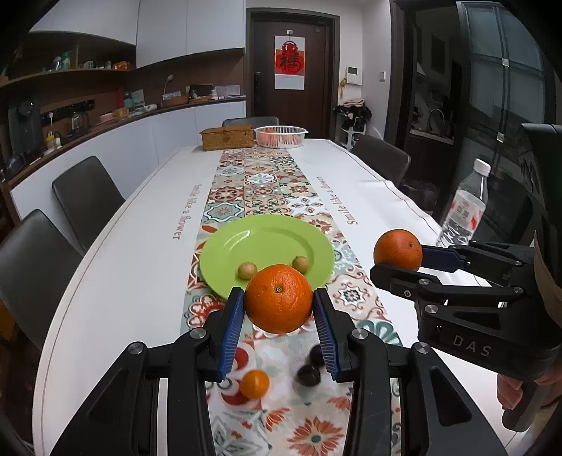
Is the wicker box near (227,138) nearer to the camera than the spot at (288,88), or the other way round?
The wicker box near (227,138).
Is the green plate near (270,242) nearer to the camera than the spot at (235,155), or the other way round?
The green plate near (270,242).
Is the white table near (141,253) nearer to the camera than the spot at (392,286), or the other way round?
The spot at (392,286).
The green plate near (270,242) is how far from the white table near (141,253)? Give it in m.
Around 0.265 meters, point to point.
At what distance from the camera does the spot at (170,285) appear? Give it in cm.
It's 31.2 centimeters away.
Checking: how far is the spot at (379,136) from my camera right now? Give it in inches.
Somewhere near 68.2 inches.
